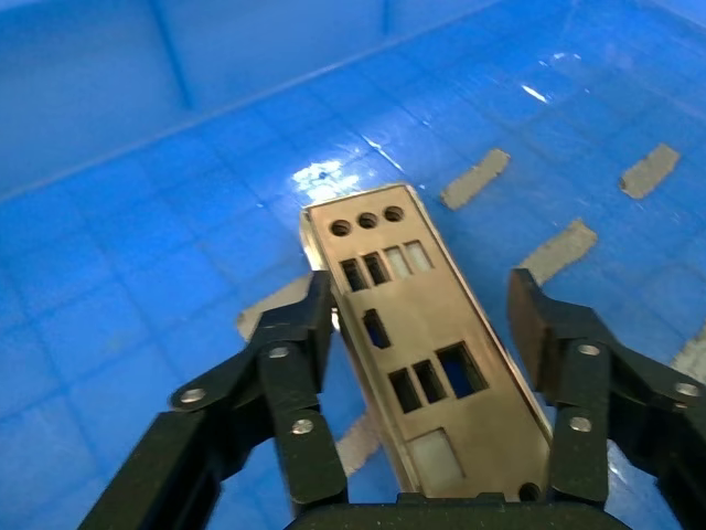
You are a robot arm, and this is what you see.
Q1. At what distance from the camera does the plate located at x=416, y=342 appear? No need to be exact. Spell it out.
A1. fifteen centimetres

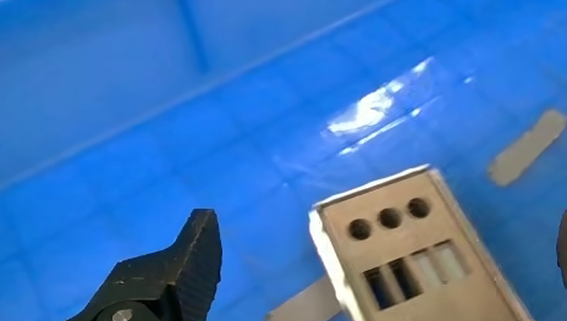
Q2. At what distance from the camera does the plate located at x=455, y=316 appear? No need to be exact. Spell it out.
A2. fourteen centimetres

